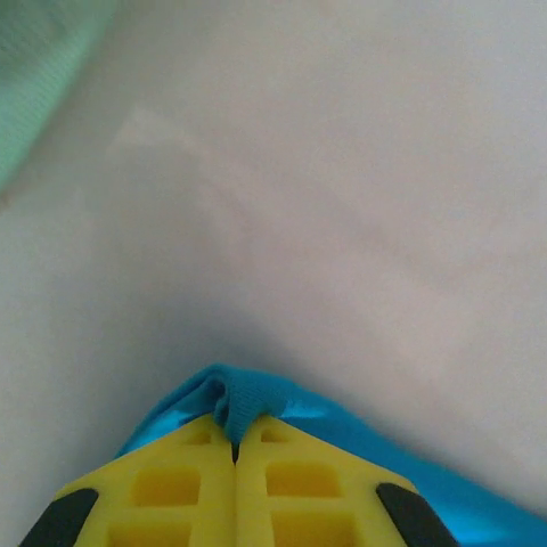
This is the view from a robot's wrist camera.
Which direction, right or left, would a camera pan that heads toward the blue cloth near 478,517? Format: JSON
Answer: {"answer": "right"}
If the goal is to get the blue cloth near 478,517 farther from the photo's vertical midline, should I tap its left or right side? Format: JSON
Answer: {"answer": "left"}
